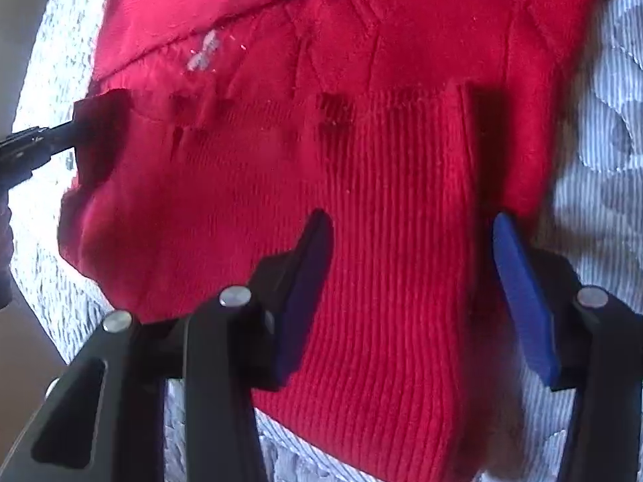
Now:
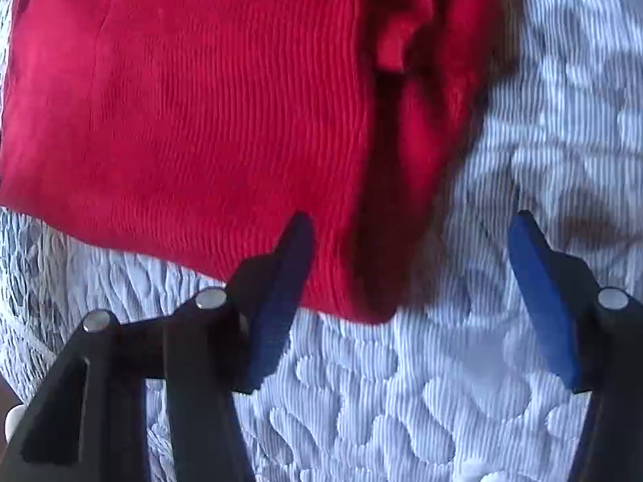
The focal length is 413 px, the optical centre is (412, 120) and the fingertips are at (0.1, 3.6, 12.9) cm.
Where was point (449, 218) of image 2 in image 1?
[598, 59]
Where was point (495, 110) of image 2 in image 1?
out of view
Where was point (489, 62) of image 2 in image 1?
out of view
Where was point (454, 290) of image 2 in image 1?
[612, 128]
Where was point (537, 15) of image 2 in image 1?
out of view
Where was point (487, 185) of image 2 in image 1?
[632, 22]
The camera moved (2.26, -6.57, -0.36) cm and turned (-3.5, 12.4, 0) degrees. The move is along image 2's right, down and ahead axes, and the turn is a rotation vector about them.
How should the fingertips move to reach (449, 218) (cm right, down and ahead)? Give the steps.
Same point in image 1: (598, 59)
Lens distortion: significant, but it mostly cancels in the depth
With the camera's turn undone = (598, 59) rotated by (3.5, -12.4, 0) degrees = (500, 38)
Shift in y = 38 - 218 = -180 px
Pixels from centre = 38 - 120 = -82 px
Depth = (focal length * move down - pixels from centre * move ahead) / shift = (413 * (-6.57) - (-82) * (-0.36)) / (-180) = (-2713.41 - 29.52) / (-180) = -2742.93 / (-180) = 15.2 cm
Right of the camera = (x - centre x) * depth / focal length = (449 - 412) * 15.2 / 413 = 1.4 cm
Down from the camera = (y - centre y) * depth / focal length = (218 - 120) * 15.2 / 413 = 3.6 cm
From the fingertips = (right, down, depth) - fingertips = (1.4, 3.6, 15.2) - (0.1, 3.6, 12.9) = (1.3, 0.0, 2.3) cm
Between the fingers? no
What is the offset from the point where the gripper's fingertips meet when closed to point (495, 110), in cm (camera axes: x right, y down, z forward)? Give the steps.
Same point in image 1: out of view, so can't triangulate
Depth by eye ~ 14.6 cm
Right of the camera = (x - centre x) * depth / focal length = (495 - 412) * 14.6 / 413 = 2.9 cm
Down from the camera = (y - centre y) * depth / focal length = (110 - 120) * 14.6 / 413 = -0.4 cm
From the fingertips = (right, down, depth) - fingertips = (2.9, -0.4, 14.6) - (0.1, 3.6, 12.9) = (2.8, -4.0, 1.7) cm
Between the fingers? no
